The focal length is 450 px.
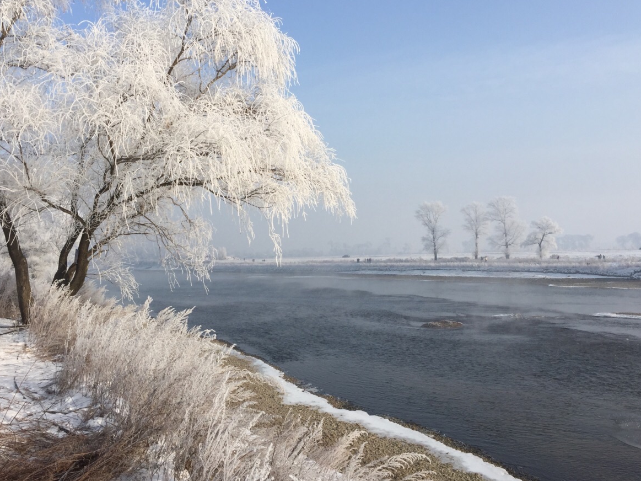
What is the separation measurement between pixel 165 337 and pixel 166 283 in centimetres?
4465

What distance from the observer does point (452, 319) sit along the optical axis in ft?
61.0

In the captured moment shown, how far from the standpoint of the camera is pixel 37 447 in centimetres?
296

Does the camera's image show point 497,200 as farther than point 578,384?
Yes

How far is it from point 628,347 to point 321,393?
31.1ft

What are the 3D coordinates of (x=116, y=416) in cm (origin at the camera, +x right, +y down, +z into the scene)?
(-160, 138, 351)

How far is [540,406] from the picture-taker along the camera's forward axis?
839 centimetres

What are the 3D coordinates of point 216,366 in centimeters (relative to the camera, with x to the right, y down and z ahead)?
(-110, 134, 478)

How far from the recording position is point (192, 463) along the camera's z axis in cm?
307

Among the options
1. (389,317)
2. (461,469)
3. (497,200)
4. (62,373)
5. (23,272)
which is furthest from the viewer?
(497,200)

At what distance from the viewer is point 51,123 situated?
6340mm

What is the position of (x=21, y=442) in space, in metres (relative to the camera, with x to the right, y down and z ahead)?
(-1.99, 1.34, 2.97)

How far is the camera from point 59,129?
6694mm

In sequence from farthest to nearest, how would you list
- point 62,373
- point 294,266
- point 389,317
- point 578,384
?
point 294,266 > point 389,317 > point 578,384 > point 62,373

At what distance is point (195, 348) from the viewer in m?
5.76

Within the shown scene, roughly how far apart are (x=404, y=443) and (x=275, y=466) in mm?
3656

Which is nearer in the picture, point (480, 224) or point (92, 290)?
point (92, 290)

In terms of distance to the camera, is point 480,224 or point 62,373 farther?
point 480,224

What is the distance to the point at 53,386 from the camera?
4.44 metres

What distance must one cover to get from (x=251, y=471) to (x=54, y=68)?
684 centimetres

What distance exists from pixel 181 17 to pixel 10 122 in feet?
10.2

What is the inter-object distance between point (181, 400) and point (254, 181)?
13.9 feet

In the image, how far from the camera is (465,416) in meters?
7.83
